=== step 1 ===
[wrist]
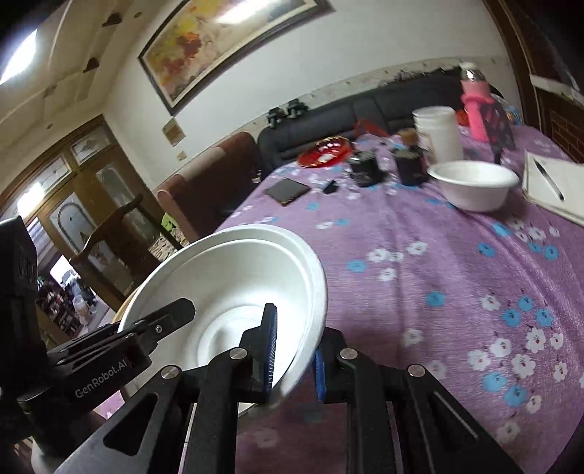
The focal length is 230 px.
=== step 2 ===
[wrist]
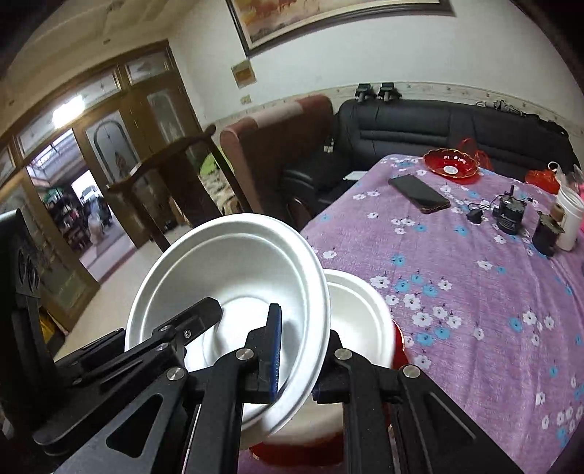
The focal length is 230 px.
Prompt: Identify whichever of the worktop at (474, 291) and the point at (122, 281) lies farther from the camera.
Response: The point at (122, 281).

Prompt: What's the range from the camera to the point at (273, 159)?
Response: About 1.31 meters.

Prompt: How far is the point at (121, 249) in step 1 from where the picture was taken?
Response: About 0.71 meters.

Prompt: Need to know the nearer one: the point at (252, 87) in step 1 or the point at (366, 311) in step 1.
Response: The point at (366, 311) in step 1.

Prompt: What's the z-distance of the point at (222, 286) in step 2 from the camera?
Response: About 0.15 meters.

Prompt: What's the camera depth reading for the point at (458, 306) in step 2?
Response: About 0.23 meters.

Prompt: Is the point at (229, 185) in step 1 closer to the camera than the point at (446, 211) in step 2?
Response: No.

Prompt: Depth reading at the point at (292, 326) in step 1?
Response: About 0.14 meters.

